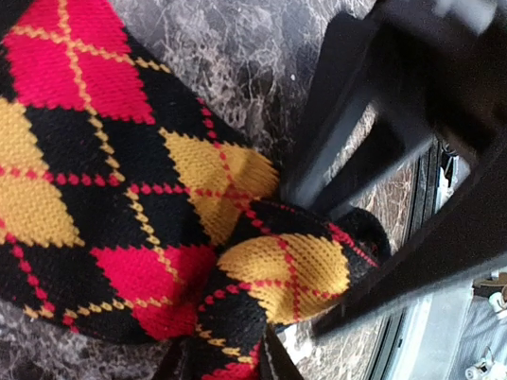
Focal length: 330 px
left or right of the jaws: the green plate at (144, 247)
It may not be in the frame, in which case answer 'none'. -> none
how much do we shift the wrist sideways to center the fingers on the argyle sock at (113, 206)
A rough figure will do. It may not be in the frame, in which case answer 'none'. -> 3 centimetres left
